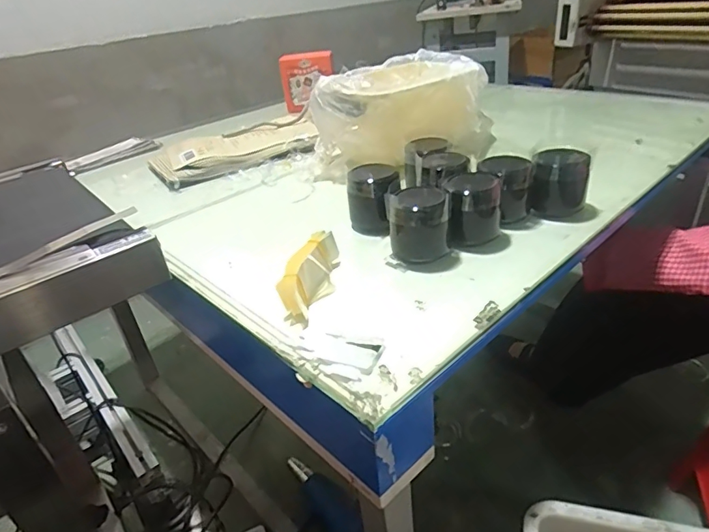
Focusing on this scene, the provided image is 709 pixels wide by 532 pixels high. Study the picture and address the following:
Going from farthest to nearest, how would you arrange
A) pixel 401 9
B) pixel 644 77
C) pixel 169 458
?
1. pixel 401 9
2. pixel 644 77
3. pixel 169 458

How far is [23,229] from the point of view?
1.567 feet

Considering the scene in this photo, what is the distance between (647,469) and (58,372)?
4.102 ft

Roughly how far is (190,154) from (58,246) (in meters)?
0.461

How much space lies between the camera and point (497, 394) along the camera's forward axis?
107.1cm

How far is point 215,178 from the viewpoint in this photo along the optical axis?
2.682 feet

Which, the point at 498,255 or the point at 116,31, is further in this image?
the point at 116,31

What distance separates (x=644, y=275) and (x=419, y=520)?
2.030ft

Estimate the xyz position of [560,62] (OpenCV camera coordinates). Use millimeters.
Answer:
(767, -757, 1796)

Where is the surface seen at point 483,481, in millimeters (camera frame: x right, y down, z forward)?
(261, 436, 975)

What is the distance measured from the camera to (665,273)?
0.684m

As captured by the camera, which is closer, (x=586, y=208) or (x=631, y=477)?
(x=586, y=208)

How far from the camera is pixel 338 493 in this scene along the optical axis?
903 mm

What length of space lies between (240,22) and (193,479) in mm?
1317

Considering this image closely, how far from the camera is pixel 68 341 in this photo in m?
1.129

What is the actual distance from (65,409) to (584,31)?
1.403 metres

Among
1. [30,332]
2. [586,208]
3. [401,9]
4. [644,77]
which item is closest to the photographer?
[30,332]

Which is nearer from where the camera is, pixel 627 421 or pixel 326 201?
pixel 326 201

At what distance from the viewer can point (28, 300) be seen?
402 mm

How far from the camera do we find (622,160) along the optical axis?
694 mm

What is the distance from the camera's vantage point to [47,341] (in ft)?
4.091

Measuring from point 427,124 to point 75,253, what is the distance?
517 millimetres

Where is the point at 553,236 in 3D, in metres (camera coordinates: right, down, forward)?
(0.230, -0.034, 0.556)
